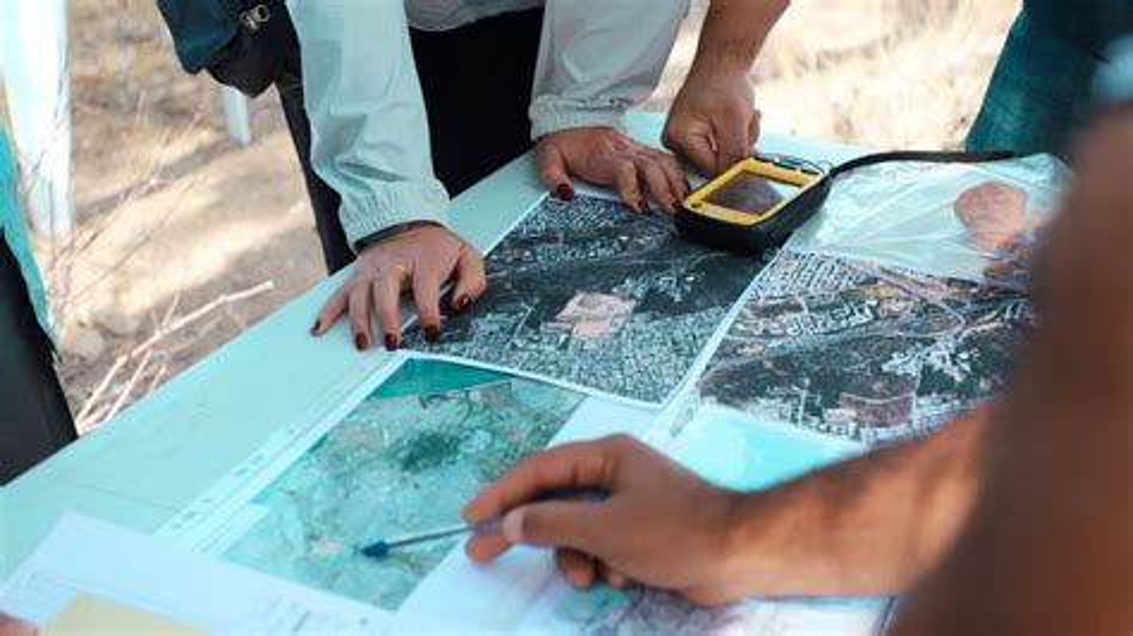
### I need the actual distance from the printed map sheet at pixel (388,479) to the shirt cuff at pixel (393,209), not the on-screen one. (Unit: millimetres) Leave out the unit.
302

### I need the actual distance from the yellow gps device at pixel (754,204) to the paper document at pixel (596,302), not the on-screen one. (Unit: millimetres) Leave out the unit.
169

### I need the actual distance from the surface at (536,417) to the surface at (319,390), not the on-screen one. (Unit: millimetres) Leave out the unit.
152

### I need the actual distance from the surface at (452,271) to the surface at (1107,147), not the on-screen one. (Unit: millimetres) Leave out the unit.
637

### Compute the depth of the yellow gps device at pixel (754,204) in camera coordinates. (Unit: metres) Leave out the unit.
1.431

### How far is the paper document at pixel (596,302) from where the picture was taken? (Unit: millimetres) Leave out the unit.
1342

